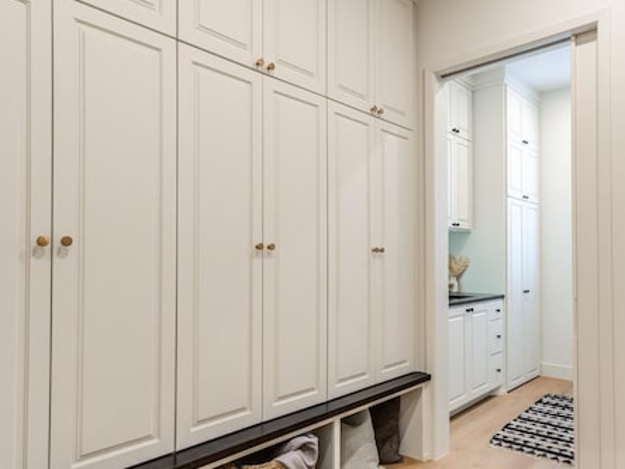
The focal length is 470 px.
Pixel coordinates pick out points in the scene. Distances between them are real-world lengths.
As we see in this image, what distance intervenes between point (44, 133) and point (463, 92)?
359 centimetres

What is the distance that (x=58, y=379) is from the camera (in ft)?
4.66

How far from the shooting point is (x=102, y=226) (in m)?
1.53

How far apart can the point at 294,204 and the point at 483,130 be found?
9.15ft

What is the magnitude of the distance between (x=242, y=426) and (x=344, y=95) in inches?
62.7

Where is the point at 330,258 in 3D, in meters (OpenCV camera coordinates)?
(0.09, 0.12, 2.26)

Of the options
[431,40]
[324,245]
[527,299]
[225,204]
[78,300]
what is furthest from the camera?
[527,299]

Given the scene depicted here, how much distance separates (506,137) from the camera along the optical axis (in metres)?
4.11

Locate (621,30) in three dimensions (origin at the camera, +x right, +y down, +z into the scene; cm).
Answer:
(137, -90, 205)

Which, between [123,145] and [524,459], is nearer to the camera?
[123,145]

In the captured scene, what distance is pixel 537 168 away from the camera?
15.4 feet

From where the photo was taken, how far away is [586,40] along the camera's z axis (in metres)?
2.19

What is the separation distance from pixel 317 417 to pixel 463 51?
206cm

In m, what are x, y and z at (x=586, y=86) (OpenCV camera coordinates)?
(1.28, -0.69, 2.17)

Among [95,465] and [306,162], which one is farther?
[306,162]

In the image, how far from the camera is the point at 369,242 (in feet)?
8.10

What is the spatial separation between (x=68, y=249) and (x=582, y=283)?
210 centimetres

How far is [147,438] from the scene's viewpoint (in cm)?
160

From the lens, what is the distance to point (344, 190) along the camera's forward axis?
2.35 m

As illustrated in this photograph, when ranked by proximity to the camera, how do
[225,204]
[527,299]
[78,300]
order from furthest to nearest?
[527,299] → [225,204] → [78,300]

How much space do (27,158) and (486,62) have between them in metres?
2.21

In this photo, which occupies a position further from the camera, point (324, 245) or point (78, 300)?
point (324, 245)

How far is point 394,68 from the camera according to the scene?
269 centimetres
